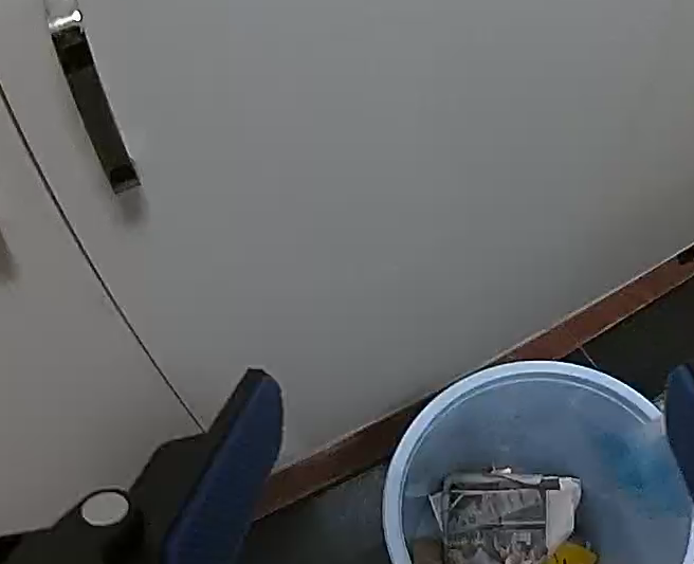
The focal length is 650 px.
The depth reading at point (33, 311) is 312 mm.
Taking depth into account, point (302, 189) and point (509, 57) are 131 mm apart.
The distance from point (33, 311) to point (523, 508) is 498 mm.
